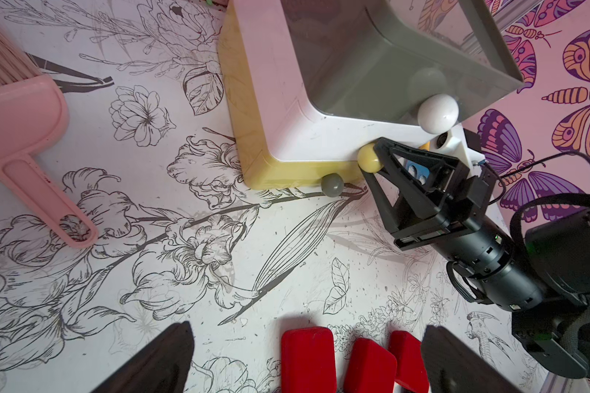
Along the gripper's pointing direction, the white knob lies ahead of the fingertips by 5.3 in.
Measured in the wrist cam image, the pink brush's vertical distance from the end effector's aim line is 2.2 in up.
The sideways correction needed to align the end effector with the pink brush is 9.2 in left.
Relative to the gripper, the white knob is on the right.
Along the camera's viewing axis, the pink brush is 7.8 in out.
